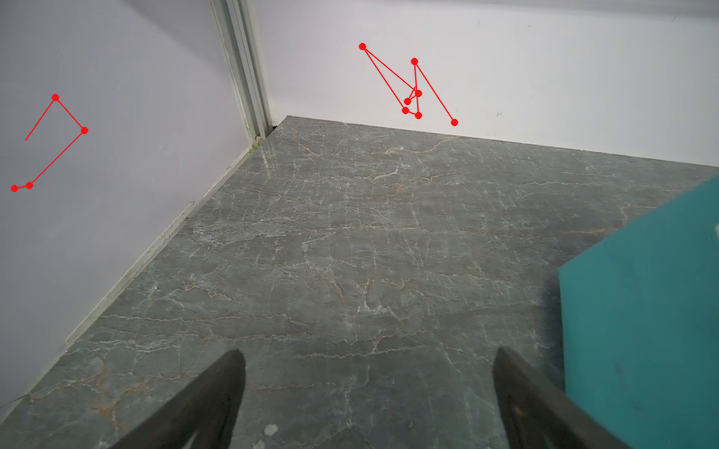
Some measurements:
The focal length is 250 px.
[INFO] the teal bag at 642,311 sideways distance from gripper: right 149 mm
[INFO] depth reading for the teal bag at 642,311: 134 mm
